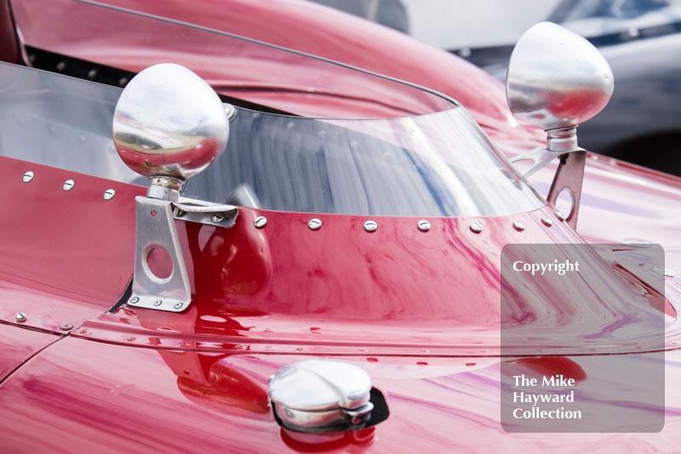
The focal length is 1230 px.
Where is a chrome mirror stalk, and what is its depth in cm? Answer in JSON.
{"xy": [168, 157], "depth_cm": 110.2}
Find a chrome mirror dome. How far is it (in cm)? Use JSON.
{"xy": [169, 123], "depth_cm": 109.3}
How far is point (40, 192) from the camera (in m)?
1.327
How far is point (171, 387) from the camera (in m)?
1.086
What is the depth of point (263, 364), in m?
1.107
